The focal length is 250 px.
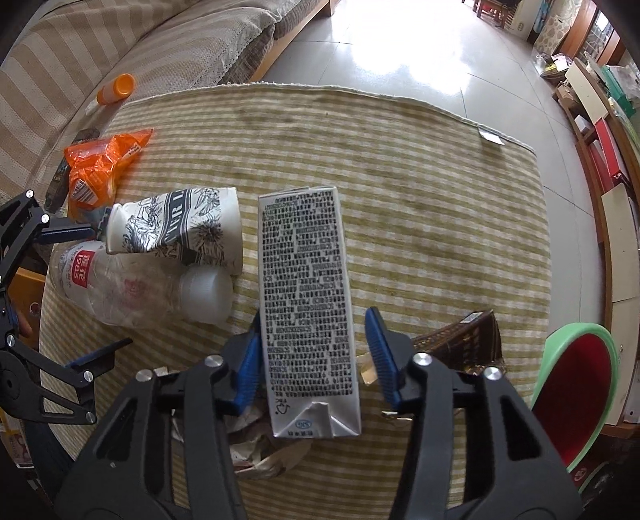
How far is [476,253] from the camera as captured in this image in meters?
0.147

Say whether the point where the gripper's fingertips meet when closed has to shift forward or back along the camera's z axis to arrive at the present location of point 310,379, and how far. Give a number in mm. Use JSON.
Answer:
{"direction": "back", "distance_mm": 43}

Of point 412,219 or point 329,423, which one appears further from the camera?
point 412,219

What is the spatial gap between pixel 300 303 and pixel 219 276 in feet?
0.161

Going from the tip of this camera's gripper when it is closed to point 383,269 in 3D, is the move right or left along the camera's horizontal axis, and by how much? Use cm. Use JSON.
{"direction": "right", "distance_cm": 4.0}

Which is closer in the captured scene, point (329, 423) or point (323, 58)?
point (329, 423)

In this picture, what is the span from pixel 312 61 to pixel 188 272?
1.154 meters

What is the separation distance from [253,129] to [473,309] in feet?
0.727

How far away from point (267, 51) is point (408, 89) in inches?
22.57

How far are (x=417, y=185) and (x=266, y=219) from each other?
0.116 meters

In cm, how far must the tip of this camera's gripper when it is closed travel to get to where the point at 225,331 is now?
6.6

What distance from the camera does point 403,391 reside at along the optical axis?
0.215ft

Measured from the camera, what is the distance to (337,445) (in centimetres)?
12.1

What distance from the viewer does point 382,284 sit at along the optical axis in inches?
5.86

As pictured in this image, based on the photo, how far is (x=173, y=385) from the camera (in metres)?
0.066

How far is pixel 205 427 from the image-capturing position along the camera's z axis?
4.6 centimetres

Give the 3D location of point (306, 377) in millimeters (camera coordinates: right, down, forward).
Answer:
(-5, 49, 86)

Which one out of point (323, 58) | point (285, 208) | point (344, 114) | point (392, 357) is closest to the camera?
point (392, 357)

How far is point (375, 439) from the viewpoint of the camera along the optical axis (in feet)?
0.396

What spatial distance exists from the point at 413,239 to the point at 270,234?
0.318 ft

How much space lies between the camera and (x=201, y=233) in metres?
0.111

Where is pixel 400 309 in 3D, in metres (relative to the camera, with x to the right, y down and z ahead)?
(0.051, 0.036, 0.144)

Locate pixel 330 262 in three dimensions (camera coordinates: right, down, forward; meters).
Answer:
(0.005, 0.005, 0.099)

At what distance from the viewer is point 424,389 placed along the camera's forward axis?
6.2cm

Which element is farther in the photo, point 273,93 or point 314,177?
point 273,93

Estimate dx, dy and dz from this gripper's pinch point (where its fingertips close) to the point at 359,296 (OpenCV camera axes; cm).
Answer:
(2.4, -0.9, 1.8)

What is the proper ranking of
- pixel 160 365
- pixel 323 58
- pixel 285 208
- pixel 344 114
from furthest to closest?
pixel 323 58, pixel 344 114, pixel 160 365, pixel 285 208
